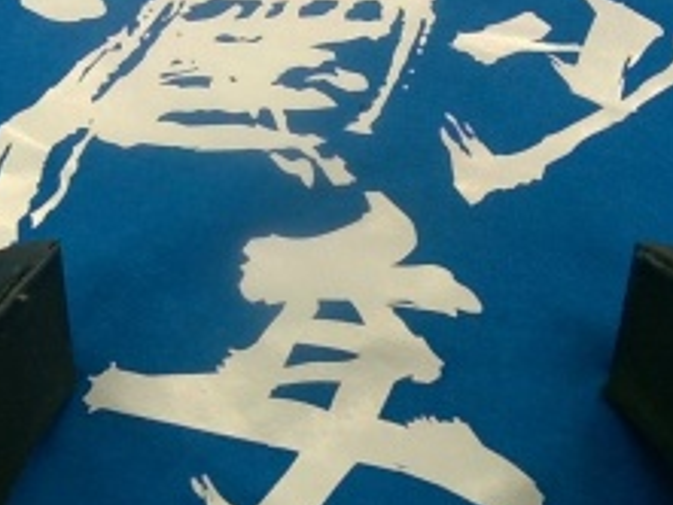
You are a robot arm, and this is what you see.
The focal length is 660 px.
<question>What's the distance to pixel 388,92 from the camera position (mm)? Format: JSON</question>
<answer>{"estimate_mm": 132}</answer>
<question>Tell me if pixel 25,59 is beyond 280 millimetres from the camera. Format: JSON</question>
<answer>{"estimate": false}</answer>
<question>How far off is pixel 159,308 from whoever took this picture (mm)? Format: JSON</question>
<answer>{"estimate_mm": 104}</answer>
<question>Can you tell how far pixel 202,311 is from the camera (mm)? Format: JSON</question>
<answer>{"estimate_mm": 104}</answer>
